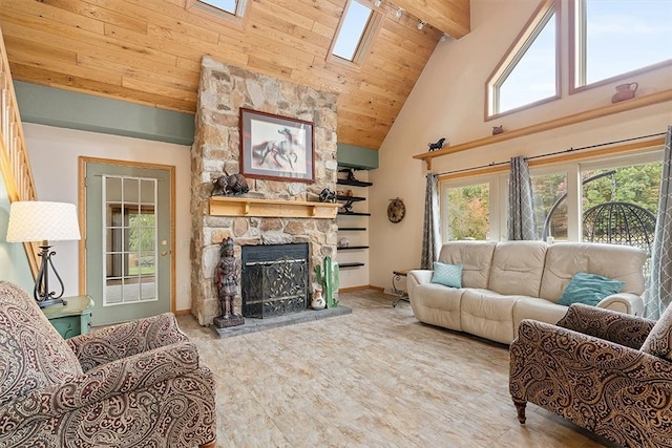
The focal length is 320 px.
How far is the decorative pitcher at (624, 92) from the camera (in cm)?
314.3
